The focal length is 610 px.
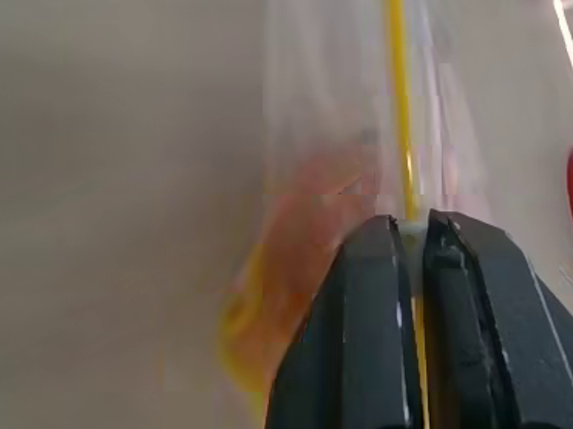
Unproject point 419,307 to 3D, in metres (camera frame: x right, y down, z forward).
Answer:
(0.017, 0.012, 0.079)

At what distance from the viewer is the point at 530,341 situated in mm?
62

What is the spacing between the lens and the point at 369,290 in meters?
0.07

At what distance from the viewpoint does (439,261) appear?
0.08 metres

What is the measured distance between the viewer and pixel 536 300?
66mm

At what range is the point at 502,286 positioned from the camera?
0.07 m

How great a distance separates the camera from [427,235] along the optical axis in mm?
87

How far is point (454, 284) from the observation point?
0.07 m

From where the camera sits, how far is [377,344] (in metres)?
0.06

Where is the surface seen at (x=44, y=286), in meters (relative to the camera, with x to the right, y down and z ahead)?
(-0.046, 0.013, 0.123)

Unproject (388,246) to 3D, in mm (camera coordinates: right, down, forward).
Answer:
(13, 4, 79)

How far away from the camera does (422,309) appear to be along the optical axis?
78 millimetres
